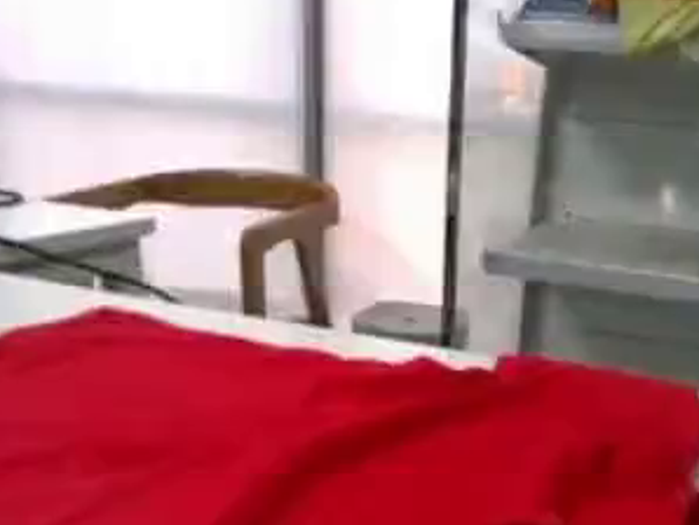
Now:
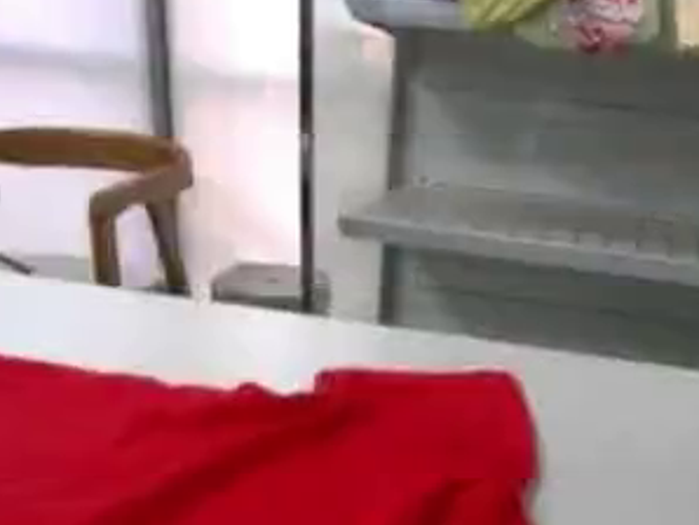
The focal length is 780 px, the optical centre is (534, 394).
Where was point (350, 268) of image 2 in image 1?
[484, 309]
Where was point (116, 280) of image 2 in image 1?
[262, 313]
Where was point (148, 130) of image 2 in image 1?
[301, 170]
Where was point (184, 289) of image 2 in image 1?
[327, 323]
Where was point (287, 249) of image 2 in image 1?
[424, 288]
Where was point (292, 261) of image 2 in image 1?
[430, 299]
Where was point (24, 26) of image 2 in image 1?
[195, 76]
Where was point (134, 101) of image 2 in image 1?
[289, 144]
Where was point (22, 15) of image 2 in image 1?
[194, 65]
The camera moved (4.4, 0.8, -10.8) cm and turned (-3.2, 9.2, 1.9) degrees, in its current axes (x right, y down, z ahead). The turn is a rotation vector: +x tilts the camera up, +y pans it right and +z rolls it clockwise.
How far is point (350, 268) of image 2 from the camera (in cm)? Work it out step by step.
In image 1: (484, 309)
Lens distortion: small
With the camera's turn undone = (484, 309) rotated by (3.2, -9.2, -1.9) degrees = (351, 266)
Shift in y = 266 - 268 = -2 px, too small to triangulate
Depth by eye: about 152.2 cm
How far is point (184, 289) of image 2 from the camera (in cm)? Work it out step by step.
In image 1: (327, 323)
Lens distortion: small
With the camera's turn undone = (327, 323) rotated by (3.2, -9.2, -1.9) degrees = (181, 283)
Shift in y = 283 - 289 = -6 px, too small to triangulate
Depth by eye: about 177.0 cm
